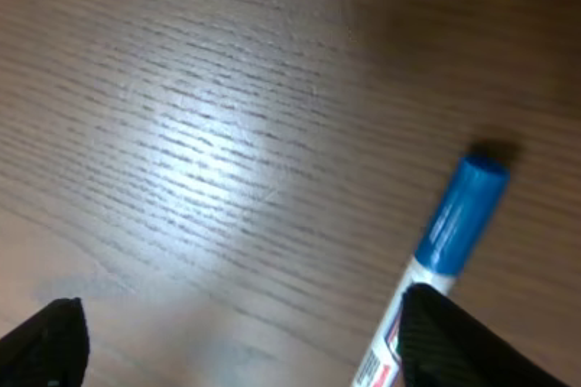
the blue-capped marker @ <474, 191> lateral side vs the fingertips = right
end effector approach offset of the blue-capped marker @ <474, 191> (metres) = 0.051
